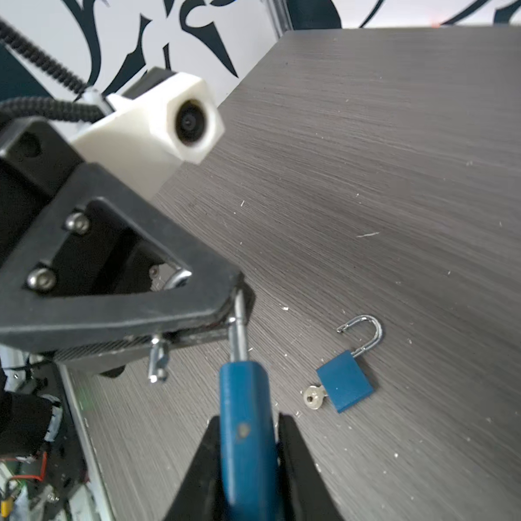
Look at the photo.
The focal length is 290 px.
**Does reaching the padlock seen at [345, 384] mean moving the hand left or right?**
Pretty sure it's right.

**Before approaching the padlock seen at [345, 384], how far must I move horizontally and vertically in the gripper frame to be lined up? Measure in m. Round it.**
You'd move 0.08 m to the right and 0.11 m down.

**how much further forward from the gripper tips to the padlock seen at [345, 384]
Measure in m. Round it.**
0.11 m in the pointing direction.

